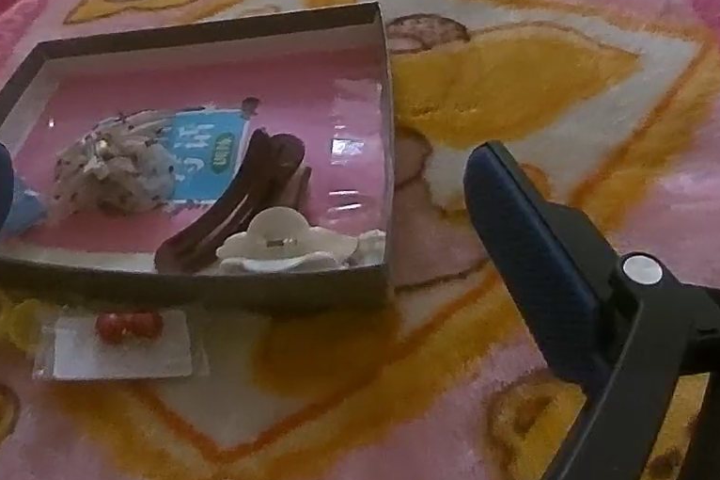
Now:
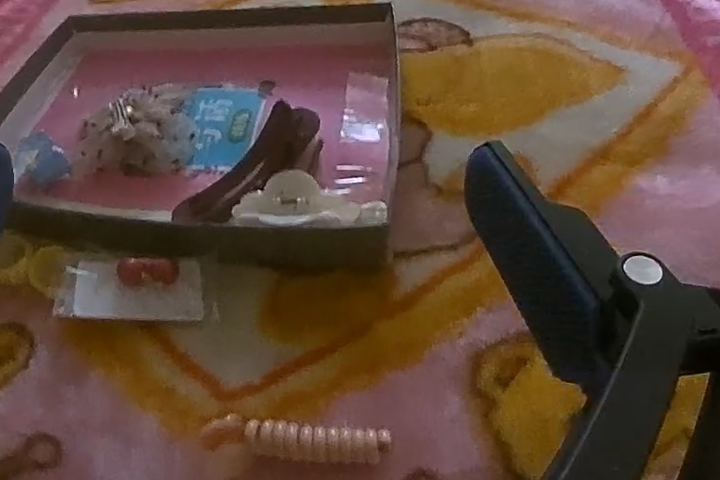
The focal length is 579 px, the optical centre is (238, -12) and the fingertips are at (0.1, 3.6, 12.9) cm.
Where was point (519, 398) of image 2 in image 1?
[540, 444]
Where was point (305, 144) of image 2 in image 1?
[289, 176]
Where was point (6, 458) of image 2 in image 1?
out of view
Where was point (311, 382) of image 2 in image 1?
[311, 440]
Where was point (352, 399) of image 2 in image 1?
[357, 457]
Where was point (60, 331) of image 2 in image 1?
[44, 393]
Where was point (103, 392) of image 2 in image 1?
[92, 456]
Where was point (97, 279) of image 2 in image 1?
[77, 337]
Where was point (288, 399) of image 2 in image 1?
[287, 459]
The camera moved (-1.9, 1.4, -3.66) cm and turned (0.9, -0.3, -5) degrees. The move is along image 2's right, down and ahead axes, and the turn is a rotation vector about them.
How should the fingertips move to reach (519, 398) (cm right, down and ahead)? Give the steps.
Match in image 1: (540, 444)
Lens distortion: too large to triangulate
Depth by eye ~ 18.9 cm
Right of the camera ~ 12.7 cm
Down from the camera ~ 18.5 cm
From the fingertips = (right, down, depth) - fingertips = (12.7, 18.5, 18.9) - (0.1, 3.6, 12.9) = (12.6, 14.9, 6.0) cm
Would closing now pinch that exact spot? no
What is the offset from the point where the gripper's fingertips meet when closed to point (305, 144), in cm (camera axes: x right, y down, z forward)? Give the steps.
Match in image 1: (289, 176)
Lens distortion: small
Without the rotation = (289, 176) rotated by (-0.9, 0.3, 5) degrees = (275, 190)
Parallax in y = 190 - 144 = 46 px
Pixels from centre = 190 - (-12) = 202 px
Depth = (focal length * move down - pixels from centre * move ahead) / parallax = (579 * 1.4 - 202 * (-3.66)) / 46 = (810.6 - (-739.32)) / 46 = 1549.92 / 46 = 33.7 cm
Right of the camera ~ 4.0 cm
Down from the camera ~ 9.3 cm
From the fingertips = (right, down, depth) - fingertips = (4.0, 9.3, 33.7) - (0.1, 3.6, 12.9) = (3.9, 5.7, 20.8) cm
Would closing now pinch that exact spot? no
